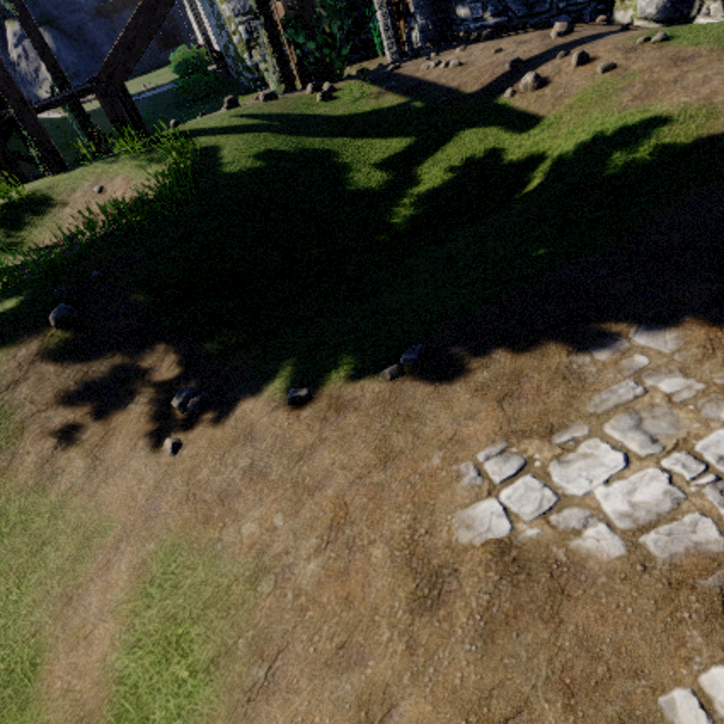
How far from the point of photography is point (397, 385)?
432 centimetres

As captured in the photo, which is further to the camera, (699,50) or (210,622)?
(699,50)

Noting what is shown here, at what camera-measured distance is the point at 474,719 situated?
7.68ft

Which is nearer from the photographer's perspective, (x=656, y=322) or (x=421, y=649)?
(x=421, y=649)

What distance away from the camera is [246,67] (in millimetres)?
22219

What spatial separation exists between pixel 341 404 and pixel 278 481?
0.82 m

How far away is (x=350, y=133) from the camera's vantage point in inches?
371

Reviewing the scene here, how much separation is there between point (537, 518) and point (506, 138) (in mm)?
6147

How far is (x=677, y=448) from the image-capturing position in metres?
3.05

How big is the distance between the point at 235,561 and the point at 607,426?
253 cm

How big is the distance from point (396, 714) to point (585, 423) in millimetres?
2010

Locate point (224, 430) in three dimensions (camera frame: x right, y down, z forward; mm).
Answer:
(-1191, 605, 4711)

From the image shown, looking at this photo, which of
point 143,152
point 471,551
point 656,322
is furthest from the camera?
point 143,152

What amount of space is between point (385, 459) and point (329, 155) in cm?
656

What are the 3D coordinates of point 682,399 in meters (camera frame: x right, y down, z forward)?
(1.96, 0.24, 3.30)

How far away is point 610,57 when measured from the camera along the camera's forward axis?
25.1 feet

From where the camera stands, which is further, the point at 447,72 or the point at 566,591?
the point at 447,72

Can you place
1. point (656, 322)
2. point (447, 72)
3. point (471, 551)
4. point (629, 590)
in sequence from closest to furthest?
1. point (629, 590)
2. point (471, 551)
3. point (656, 322)
4. point (447, 72)

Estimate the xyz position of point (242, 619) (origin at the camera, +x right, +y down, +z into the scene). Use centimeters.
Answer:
(-71, 155, 320)

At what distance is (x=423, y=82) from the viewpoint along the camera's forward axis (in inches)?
391

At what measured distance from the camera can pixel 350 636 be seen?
287cm

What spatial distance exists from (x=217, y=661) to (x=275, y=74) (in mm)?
22655

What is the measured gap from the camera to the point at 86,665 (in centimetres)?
341
